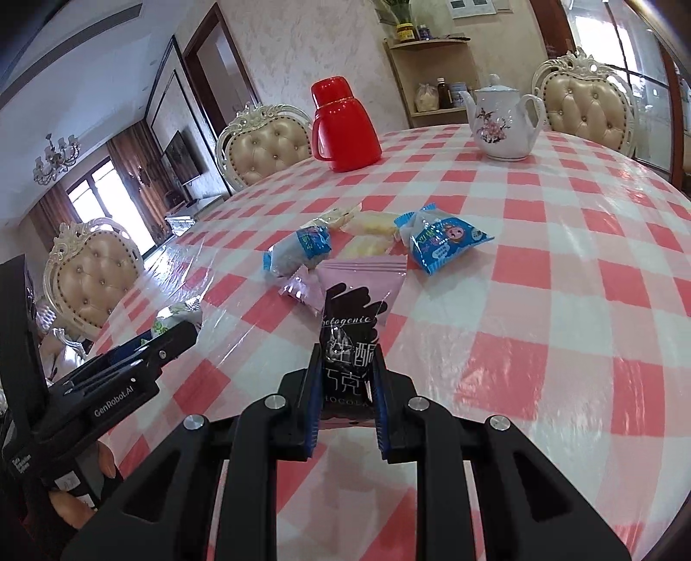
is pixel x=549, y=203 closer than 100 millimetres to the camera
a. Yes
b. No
b

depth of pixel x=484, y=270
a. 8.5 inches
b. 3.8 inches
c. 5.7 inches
a

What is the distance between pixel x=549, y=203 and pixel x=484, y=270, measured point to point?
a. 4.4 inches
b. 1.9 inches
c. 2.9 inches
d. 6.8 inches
d

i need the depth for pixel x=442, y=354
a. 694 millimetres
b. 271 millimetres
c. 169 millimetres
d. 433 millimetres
c

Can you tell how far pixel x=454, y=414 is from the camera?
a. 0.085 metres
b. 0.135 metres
b

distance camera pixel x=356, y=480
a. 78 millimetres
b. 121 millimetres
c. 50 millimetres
b

